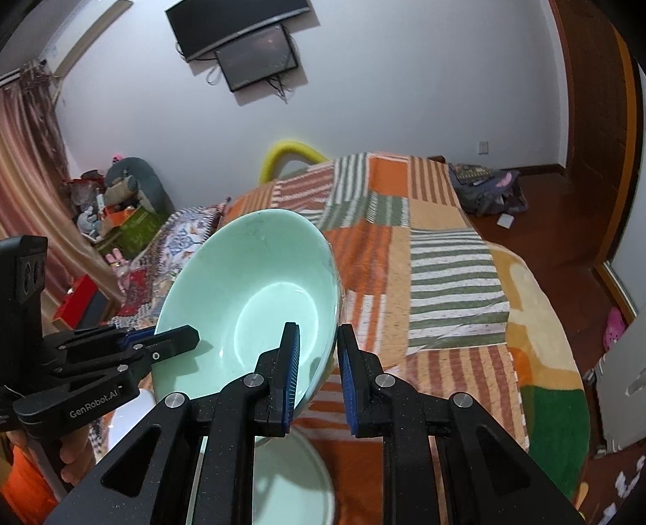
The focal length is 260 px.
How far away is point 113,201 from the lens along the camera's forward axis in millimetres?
1298

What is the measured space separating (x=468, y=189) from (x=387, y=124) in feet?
1.947

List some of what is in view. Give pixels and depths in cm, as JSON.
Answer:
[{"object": "pale plate", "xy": [289, 484], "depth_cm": 17.4}, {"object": "mint-green bowl", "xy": [256, 293], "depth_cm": 18.7}]

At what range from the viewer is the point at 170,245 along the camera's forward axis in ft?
2.547

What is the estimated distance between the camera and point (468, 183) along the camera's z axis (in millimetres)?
1199

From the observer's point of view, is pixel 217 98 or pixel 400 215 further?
pixel 217 98

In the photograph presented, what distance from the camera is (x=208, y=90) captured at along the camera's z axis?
1135mm

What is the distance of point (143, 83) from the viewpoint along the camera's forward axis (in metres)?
1.015

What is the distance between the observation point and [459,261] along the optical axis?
1.106 feet

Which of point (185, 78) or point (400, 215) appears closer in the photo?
point (400, 215)

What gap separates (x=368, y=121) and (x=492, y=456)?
1.550 meters

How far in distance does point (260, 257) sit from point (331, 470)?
0.665 ft

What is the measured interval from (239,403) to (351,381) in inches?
1.51

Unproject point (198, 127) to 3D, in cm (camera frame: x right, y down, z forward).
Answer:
(-75.1, -83.4, 128.1)

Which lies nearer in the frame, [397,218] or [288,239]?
[288,239]

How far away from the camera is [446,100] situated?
1179mm

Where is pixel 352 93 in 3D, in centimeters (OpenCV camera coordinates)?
(17.2, -94.2, 119.8)

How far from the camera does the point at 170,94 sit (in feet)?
3.637
